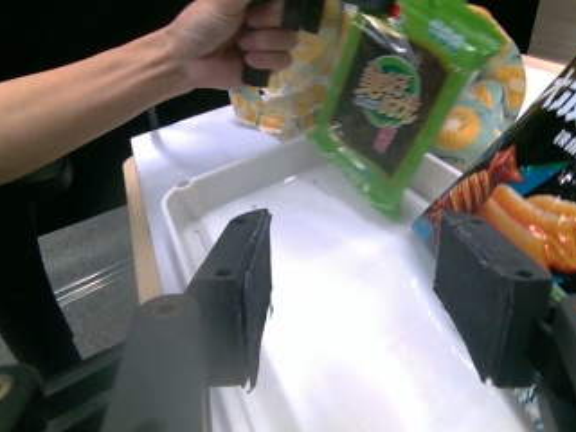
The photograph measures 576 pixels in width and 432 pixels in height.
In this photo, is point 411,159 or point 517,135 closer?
point 517,135

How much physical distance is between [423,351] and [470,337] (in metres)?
0.145

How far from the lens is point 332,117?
1.095ft

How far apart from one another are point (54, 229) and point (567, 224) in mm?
1640

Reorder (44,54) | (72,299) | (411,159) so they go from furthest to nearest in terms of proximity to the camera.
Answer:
(72,299) → (44,54) → (411,159)

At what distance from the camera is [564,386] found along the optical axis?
0.061 metres

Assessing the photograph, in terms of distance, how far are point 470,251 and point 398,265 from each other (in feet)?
0.627

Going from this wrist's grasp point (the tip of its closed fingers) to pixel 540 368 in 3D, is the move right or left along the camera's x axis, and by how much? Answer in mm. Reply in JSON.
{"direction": "right", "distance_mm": 28}

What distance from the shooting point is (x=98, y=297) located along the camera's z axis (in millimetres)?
1336

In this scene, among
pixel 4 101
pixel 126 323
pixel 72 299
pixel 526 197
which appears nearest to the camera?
pixel 526 197

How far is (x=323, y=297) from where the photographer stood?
261mm

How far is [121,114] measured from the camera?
344 millimetres

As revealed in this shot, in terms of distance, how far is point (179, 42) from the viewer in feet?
1.063

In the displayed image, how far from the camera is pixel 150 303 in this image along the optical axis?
7.1cm

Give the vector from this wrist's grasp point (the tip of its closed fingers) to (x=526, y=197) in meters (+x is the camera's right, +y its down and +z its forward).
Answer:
(0.093, -0.015, 0.062)

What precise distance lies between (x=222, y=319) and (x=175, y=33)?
0.312 meters

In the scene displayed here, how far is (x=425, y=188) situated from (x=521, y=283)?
0.856 feet

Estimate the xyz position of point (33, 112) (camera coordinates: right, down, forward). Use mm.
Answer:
(-201, -82, 326)

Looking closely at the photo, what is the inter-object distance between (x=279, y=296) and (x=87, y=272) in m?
1.381

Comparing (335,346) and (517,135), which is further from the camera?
(335,346)

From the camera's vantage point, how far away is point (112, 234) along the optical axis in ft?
5.221

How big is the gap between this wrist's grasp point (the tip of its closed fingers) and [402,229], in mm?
195

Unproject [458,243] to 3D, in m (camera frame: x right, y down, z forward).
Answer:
(0.040, 0.007, 0.089)

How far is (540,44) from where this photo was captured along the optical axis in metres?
1.447

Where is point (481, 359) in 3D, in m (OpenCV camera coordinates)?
(0.041, 0.030, 0.079)

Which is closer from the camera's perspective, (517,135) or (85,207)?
(517,135)

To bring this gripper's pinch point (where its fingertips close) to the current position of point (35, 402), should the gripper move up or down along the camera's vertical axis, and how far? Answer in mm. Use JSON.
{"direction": "down", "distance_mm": 20}
